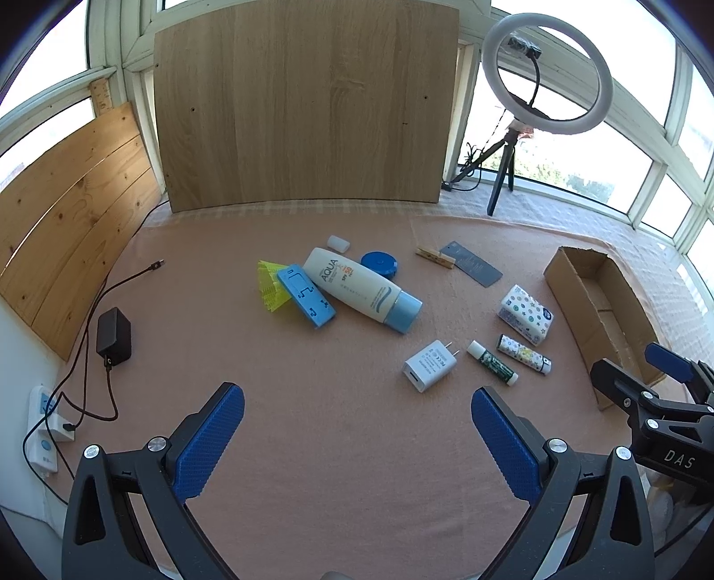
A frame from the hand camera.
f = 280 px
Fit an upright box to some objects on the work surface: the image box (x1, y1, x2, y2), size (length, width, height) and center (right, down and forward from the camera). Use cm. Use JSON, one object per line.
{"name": "white usb charger", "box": [403, 340, 459, 392], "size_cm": [5.4, 3.5, 2.4], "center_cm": [7.7, 8.0, 27.3]}
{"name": "green lip balm tube", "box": [467, 341, 519, 386], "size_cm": [6.8, 1.5, 1.6], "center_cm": [15.4, 8.5, 27.9]}
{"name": "white sunscreen tube", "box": [303, 248, 422, 333], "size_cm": [13.8, 3.8, 4.9], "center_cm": [0.3, 0.5, 31.7]}

